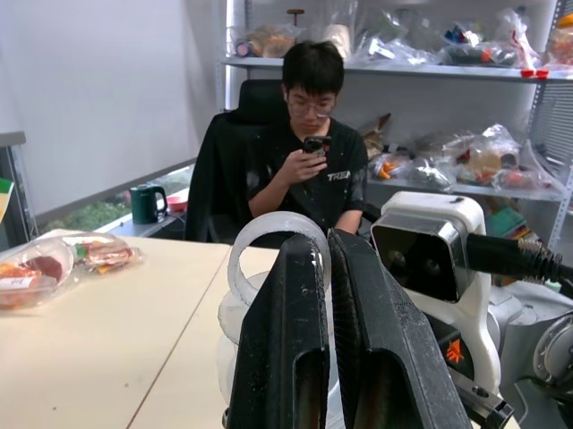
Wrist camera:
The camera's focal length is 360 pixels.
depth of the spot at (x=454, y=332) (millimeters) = 157
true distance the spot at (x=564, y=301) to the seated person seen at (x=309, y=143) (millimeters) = 773
